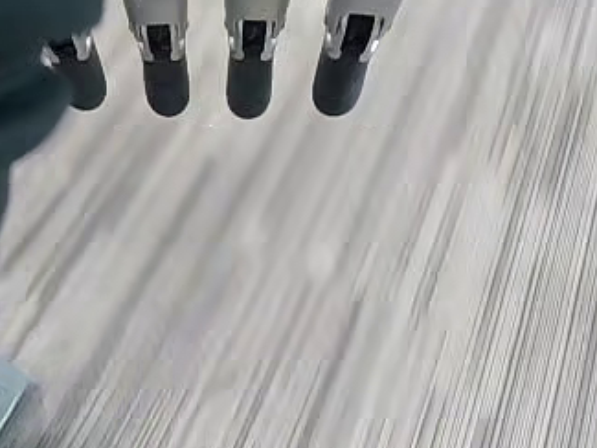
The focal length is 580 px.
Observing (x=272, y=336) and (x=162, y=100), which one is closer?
(x=162, y=100)

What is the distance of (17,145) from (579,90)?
104.5 cm

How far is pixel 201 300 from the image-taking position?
76.5cm

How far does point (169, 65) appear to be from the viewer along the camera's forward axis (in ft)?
0.549

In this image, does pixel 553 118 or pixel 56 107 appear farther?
pixel 553 118

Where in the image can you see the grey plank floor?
[416,379]

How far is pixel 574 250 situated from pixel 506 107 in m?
0.246

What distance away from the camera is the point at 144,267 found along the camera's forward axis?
78.2cm

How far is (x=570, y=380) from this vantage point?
753 mm

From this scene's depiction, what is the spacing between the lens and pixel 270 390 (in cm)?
71.4

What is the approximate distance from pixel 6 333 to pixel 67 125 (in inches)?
13.80

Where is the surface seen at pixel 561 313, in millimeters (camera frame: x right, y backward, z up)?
(323, -794, -113)

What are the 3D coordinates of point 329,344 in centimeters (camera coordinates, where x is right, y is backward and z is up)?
(3.8, -74.8, -15.3)

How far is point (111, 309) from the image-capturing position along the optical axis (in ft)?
2.458

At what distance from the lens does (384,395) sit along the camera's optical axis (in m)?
0.724

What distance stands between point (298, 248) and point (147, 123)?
32.1 cm

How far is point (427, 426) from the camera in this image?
0.711 meters
